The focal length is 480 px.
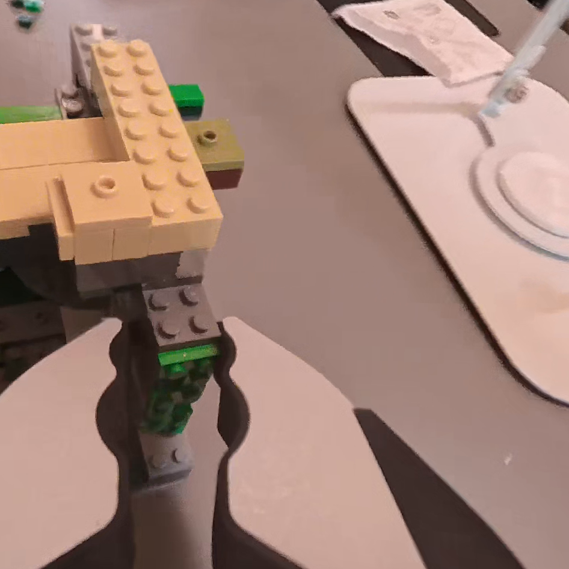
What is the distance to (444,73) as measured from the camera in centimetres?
37.2

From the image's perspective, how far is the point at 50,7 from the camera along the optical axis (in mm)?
302

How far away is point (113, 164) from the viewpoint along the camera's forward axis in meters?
0.103

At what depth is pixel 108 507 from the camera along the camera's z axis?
6.5cm

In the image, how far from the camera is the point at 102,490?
68 millimetres

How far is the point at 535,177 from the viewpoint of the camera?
321 mm

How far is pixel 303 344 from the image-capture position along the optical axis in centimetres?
21.5
